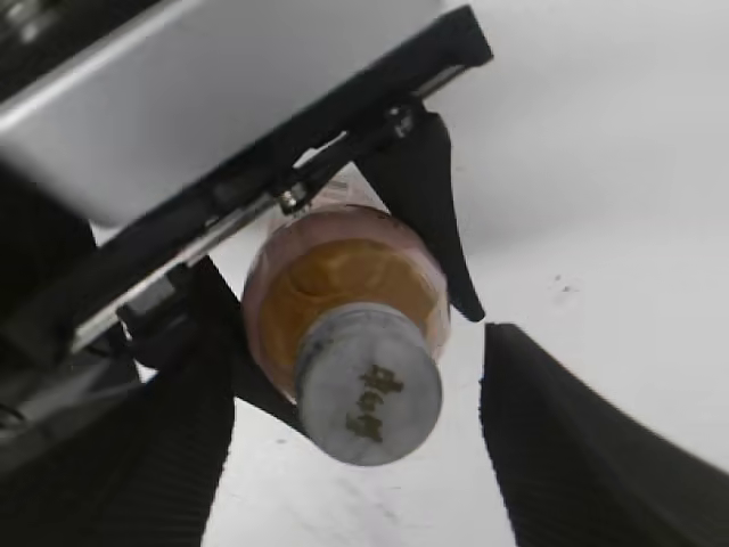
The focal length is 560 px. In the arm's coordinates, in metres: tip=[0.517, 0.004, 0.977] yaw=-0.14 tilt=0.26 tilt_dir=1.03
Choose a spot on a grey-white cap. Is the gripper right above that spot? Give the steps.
Grey-white cap: at (367, 399)
Going straight down, the gripper lands at: (361, 369)
Gap right in the image ≈ -0.001 m
Gap up in the image ≈ 0.000 m
Image right, in the arm's axes = (cos(yaw), sin(yaw)) = (cos(-0.14), sin(-0.14)) = (0.990, -0.140)
Image up, in the arm's axes = (-sin(yaw), cos(yaw)) = (0.140, 0.990)
Move = gap right × image right + gap up × image up = -0.001 × (0.990, -0.140) + 0.000 × (0.140, 0.990) = (-0.001, 0.000) m
Target = tip + move = (0.517, 0.004) + (-0.001, 0.000) = (0.516, 0.004) m
Distance to move = √((-0.001)² + 0.000²) = 0.001 m
Lined up (within 0.02 m)? 0.001 < 0.02, so yes
